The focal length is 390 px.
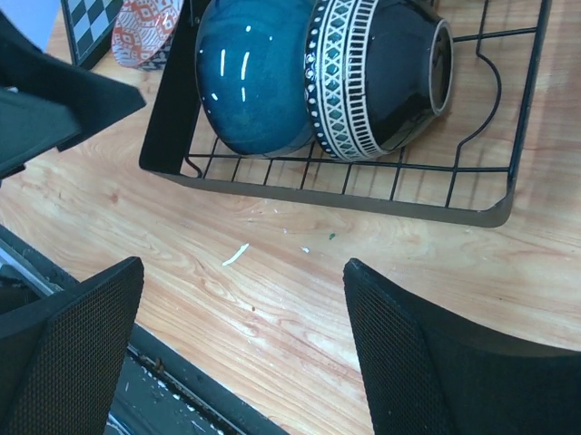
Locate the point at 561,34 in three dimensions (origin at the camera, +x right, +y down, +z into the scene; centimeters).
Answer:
(17.4, -11.8, 26.5)

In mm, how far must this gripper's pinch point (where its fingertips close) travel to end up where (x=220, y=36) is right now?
155

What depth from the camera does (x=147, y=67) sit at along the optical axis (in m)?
0.43

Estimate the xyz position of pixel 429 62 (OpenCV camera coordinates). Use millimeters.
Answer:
(74, -83, 214)

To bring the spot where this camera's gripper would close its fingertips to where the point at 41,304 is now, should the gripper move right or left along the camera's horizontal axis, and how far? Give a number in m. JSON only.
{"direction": "left", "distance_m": 0.044}

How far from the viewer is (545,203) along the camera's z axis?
0.25m

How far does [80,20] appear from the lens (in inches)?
22.28

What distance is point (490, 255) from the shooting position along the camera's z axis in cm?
26.0

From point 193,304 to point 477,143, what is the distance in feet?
0.91

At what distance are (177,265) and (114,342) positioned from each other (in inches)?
11.16

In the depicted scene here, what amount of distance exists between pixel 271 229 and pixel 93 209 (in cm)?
28.0

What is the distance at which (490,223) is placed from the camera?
0.23 m

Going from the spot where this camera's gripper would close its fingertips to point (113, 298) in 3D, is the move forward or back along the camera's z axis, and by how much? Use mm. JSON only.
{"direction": "back", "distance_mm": 33}

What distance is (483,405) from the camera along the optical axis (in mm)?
61

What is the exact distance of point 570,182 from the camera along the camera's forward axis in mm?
247

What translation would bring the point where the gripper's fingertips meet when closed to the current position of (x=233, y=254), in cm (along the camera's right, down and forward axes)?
(-3.5, 1.5, 21.3)

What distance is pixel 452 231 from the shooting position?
0.27 metres

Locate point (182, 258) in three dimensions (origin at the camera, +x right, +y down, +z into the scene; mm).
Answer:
(-110, 42, 391)

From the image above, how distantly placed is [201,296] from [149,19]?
1.062 ft

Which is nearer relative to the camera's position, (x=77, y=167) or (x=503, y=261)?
(x=503, y=261)

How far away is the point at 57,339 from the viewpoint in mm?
83

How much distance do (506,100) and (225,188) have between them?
0.22 meters

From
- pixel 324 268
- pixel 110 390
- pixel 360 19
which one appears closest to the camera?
pixel 110 390

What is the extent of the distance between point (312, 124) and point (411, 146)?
101 millimetres

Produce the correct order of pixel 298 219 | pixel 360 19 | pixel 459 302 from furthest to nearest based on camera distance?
pixel 298 219, pixel 459 302, pixel 360 19

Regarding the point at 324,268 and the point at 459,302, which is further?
the point at 324,268

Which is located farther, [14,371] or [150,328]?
[150,328]
